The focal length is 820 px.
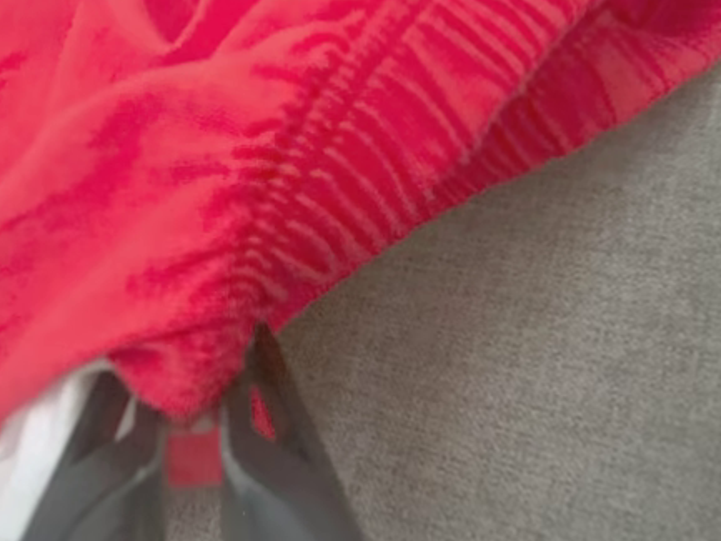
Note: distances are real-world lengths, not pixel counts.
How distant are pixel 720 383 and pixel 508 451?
3.2 centimetres

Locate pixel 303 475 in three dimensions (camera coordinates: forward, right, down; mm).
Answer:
(75, -5, 19)

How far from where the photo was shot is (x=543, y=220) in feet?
0.495

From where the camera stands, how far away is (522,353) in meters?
0.140

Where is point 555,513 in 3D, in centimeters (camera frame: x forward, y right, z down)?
(12.9, 2.8, 3.6)

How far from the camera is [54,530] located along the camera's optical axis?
6.6 cm

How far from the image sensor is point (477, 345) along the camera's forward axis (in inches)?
5.64

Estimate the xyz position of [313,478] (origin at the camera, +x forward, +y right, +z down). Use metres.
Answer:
(0.075, -0.004, 0.019)

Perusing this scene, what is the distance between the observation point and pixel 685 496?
0.410 ft

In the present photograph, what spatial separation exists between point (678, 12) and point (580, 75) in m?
0.024

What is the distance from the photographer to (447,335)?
0.479ft

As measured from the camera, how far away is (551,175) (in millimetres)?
155

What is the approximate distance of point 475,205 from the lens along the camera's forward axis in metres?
0.157

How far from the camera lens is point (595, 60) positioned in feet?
0.493
